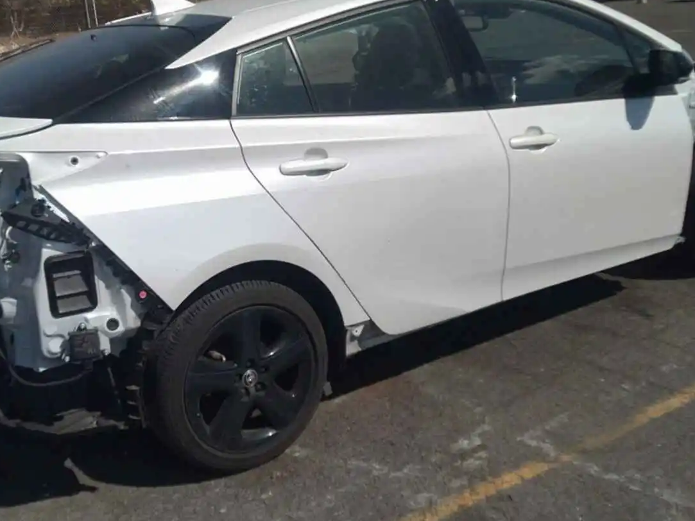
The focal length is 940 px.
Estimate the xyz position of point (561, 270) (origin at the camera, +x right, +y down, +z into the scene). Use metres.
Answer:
(0.96, 0.04, 4.33)

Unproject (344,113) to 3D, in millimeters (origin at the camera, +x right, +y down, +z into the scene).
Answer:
(-11, -565, 3592)

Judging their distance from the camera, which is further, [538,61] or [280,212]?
[538,61]

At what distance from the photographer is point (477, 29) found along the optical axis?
13.4 ft

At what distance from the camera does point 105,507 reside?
3.30 m

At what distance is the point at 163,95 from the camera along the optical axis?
326cm

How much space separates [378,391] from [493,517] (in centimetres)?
103

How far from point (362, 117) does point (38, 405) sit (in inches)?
62.5

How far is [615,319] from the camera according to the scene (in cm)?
477

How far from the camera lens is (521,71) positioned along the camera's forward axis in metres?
4.23

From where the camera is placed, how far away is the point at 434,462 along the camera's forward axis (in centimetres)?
355

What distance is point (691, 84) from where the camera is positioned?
15.8 feet

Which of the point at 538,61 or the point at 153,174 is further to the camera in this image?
the point at 538,61

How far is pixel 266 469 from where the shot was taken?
3525 mm

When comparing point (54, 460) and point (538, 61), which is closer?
point (54, 460)

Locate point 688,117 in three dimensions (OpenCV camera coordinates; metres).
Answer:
(1.68, -0.71, 4.74)

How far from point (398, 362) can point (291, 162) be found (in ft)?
4.57

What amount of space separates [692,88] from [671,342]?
131cm

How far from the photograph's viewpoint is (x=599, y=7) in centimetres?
458

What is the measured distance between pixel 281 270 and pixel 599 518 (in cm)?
135

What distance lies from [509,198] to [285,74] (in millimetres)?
1102
